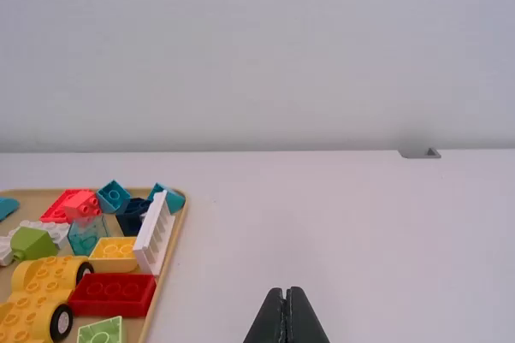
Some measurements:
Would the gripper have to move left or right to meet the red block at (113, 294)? left
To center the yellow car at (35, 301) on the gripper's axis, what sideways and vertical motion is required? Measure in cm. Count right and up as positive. -21.0, -14.0
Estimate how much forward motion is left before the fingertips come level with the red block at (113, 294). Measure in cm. 14.7
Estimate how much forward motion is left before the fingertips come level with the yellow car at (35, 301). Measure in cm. 13.9
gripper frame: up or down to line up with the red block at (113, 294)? down
